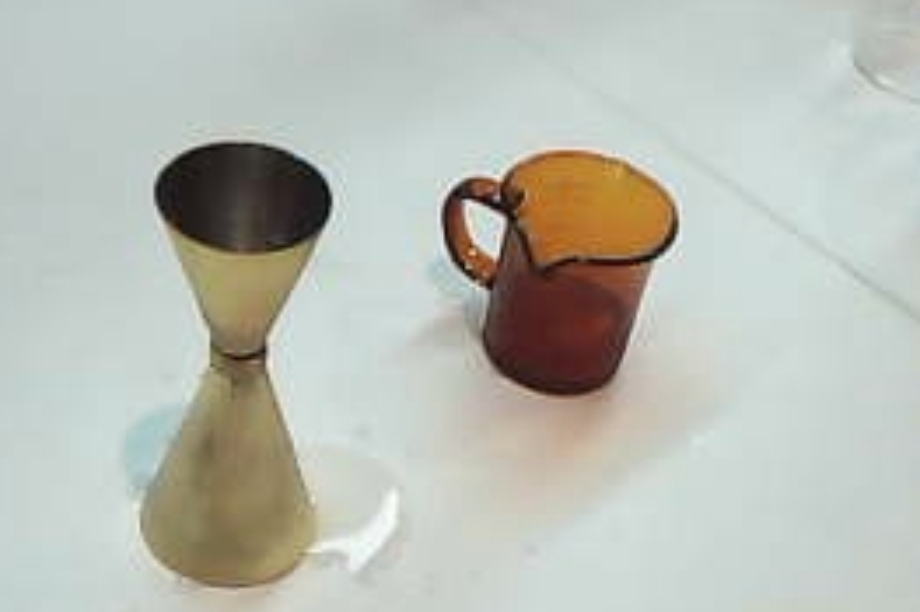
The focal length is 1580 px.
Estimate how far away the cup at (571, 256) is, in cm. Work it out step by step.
True size ≈ 7.6 cm
Edge pixels: (534, 155), (614, 371)
Apparent size = sqrt((614 - 534)^2 + (371 - 155)^2) = 230 px
Distance = focal length * true size / apparent size = 1580 * 7.6 / 230 = 52.2 cm
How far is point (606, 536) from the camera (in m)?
0.495
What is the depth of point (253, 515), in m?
0.449
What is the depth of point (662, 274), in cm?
58.6
